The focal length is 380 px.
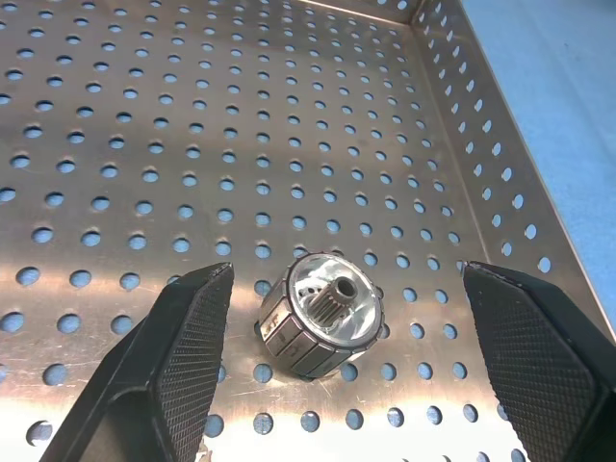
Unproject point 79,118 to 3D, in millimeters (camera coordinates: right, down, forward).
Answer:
(-113, -56, 191)

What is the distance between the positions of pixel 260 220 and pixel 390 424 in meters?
0.11

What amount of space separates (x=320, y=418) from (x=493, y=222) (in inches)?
5.81

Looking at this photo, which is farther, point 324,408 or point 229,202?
point 229,202

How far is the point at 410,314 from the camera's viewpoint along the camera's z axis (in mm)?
189

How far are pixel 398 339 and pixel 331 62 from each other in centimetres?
19.4

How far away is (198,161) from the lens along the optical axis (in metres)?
0.20

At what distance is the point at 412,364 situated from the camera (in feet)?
0.58

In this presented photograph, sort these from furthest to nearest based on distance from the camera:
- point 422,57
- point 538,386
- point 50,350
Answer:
point 422,57
point 50,350
point 538,386

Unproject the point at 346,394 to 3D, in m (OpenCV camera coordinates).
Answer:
(0.019, 0.070, 0.160)

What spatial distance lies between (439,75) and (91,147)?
0.764ft

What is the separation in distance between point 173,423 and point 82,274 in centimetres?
11.7

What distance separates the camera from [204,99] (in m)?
0.22

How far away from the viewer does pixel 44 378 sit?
13.5cm

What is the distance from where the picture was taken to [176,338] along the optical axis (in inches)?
2.60

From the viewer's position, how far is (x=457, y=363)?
0.18m

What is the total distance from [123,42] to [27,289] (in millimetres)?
157

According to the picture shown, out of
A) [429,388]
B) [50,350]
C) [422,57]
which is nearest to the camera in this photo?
[50,350]

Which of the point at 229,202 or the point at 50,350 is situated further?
the point at 229,202

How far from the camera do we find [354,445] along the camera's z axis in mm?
151

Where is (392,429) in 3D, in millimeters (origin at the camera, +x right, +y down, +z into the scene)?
(37, 84, 158)

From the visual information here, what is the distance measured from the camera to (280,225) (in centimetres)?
19.3

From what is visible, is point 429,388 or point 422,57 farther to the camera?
point 422,57
